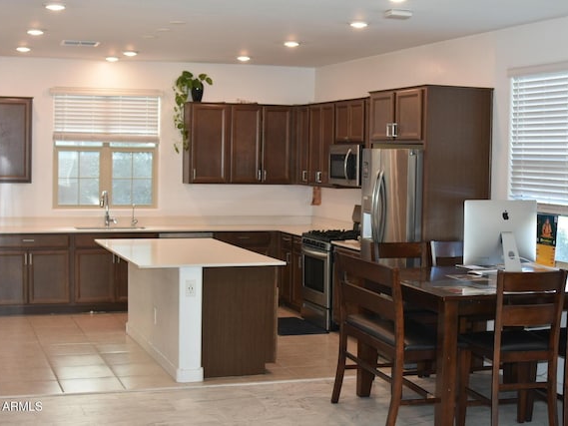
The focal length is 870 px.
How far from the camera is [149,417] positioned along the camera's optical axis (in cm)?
507

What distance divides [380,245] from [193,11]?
2.03m

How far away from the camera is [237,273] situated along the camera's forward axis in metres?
6.01

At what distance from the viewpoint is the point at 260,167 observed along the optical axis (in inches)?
358

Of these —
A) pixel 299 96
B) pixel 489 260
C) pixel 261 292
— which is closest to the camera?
pixel 489 260

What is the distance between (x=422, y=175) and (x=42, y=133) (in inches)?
169

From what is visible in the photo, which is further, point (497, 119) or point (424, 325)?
point (497, 119)

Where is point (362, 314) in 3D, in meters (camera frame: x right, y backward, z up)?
(0.49, -5.33, -0.63)

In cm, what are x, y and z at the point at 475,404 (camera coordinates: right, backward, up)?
(105, -476, -105)

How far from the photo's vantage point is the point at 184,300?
229 inches

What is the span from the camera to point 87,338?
7280 millimetres

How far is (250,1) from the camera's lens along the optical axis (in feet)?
17.9

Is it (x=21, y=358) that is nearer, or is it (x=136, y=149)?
(x=21, y=358)

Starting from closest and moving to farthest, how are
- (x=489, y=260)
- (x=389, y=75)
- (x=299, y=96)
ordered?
(x=489, y=260) → (x=389, y=75) → (x=299, y=96)

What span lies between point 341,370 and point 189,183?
410cm

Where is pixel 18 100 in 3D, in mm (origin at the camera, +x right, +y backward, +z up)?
(-2594, -8485, 1102)

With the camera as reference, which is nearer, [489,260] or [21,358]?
[489,260]

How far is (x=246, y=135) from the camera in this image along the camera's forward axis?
903 cm

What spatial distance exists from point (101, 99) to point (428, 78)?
355cm

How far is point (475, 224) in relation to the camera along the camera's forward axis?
506 centimetres

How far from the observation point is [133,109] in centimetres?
910

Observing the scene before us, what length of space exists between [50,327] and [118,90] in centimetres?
264

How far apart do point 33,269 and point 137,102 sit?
6.80ft
